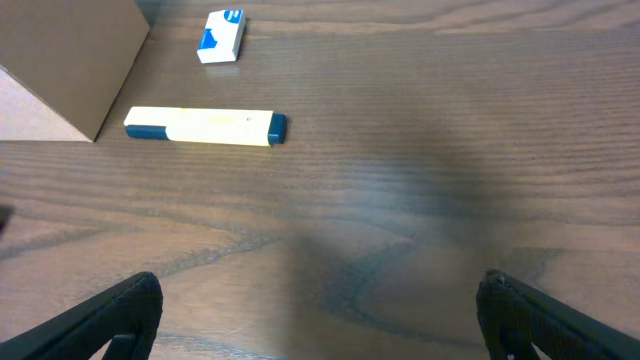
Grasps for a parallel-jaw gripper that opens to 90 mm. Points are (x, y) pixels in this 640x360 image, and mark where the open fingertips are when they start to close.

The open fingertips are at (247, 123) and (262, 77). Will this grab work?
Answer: No

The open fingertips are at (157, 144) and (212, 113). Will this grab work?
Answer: No

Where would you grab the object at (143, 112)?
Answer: [[195, 167], [220, 96]]

